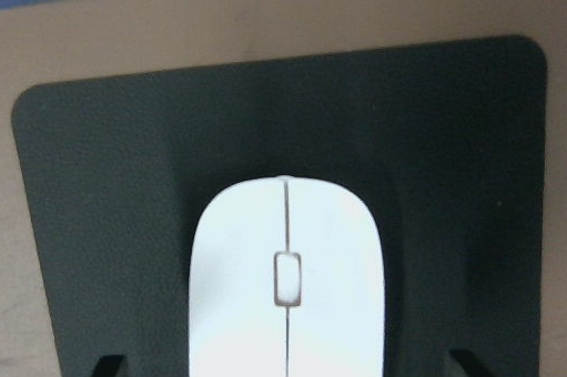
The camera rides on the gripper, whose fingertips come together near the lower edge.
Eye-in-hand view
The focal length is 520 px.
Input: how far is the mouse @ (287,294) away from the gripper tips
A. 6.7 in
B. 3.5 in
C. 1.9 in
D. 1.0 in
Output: D
